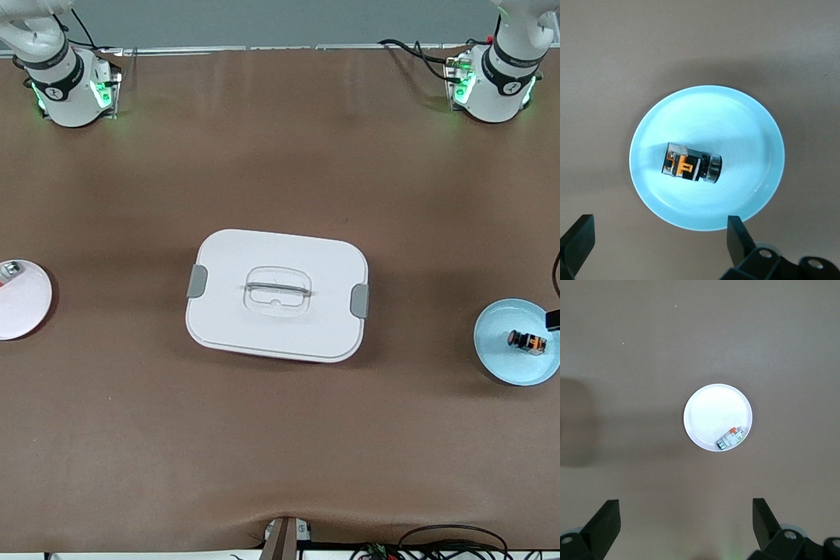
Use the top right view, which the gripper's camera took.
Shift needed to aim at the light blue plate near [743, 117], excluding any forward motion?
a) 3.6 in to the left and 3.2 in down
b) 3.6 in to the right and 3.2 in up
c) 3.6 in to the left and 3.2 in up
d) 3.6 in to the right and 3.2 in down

b)

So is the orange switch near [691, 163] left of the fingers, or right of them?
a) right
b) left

a)

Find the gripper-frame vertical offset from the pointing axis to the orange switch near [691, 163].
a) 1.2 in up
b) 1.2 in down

a)

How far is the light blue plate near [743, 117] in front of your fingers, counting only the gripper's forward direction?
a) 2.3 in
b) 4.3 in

b)

